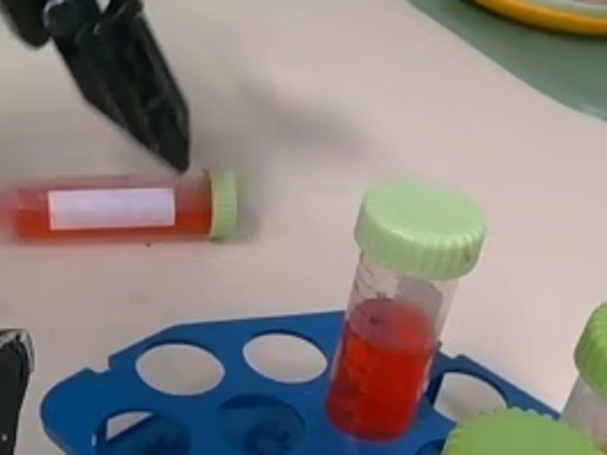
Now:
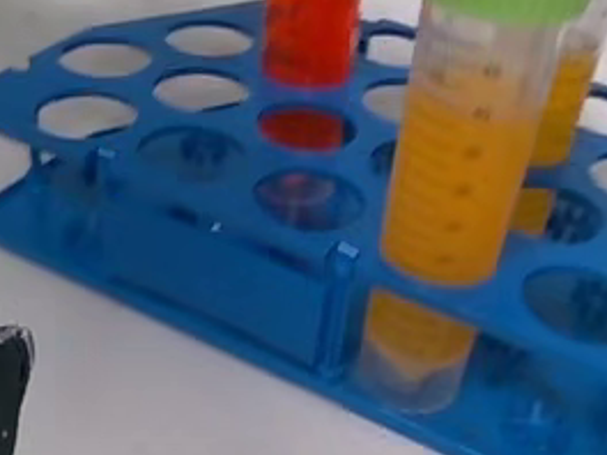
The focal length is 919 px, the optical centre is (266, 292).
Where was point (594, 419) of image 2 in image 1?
out of view
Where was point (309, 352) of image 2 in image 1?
out of view
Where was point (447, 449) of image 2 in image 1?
out of view
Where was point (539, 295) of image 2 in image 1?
out of view
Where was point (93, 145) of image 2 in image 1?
out of view
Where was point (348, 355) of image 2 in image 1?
out of view
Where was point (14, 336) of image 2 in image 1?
on the gripper
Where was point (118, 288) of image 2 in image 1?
out of view
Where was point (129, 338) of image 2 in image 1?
out of view
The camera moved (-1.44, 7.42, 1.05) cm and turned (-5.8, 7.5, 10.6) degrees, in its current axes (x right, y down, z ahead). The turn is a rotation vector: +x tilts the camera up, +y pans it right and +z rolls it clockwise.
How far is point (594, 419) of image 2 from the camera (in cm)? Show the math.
In image 1: out of view, so can't triangulate
Depth by eye ≈ 22.0 cm
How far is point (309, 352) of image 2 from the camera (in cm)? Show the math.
In image 1: out of view, so can't triangulate
Depth by eye ≈ 23.2 cm
